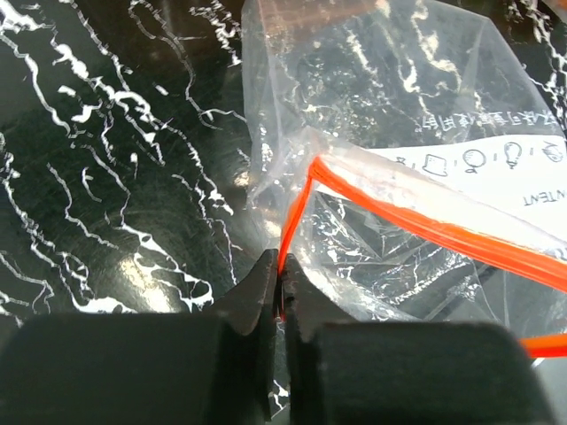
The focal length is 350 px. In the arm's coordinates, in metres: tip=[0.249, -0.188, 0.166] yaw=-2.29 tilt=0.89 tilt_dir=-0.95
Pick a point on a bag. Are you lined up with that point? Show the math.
Bag: pixel (399, 108)
Going straight down, the gripper lands at: (233, 236)
Gap right in the image ~ 0.158 m
Gap up in the image ~ 0.123 m
Image right, in the arm's axes = (cos(yaw), sin(yaw)) = (cos(-2.29), sin(-2.29)) = (-0.659, -0.752)
Image up, in the arm's axes = (-sin(yaw), cos(yaw)) = (0.752, -0.659)
Move = gap right * image right + gap up * image up = 0.158 * (-0.659, -0.752) + 0.123 * (0.752, -0.659) = (-0.012, -0.200) m
Target = tip + move = (0.249, -0.188) + (-0.012, -0.200) = (0.237, -0.388) m
Length of the move = sqrt((-0.012)**2 + (-0.200)**2) = 0.200 m
Lined up (within 0.02 m)? 0.200 >= 0.02, so no
